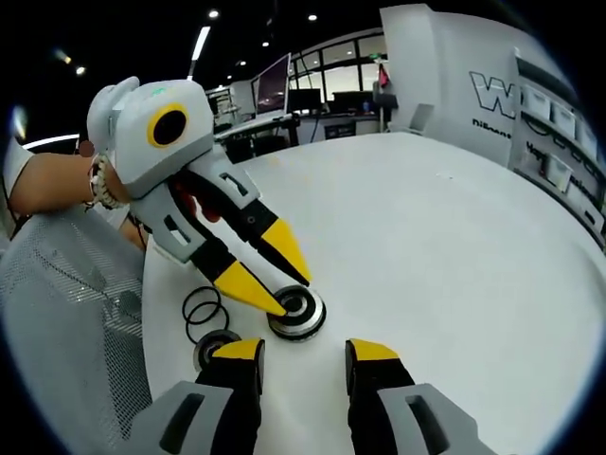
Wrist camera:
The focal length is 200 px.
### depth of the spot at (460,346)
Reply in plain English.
10.6cm or so.

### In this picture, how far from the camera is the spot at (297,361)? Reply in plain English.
Roughly 12.3cm from the viewpoint.

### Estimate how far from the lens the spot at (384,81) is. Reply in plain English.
Its depth is about 157.5cm.

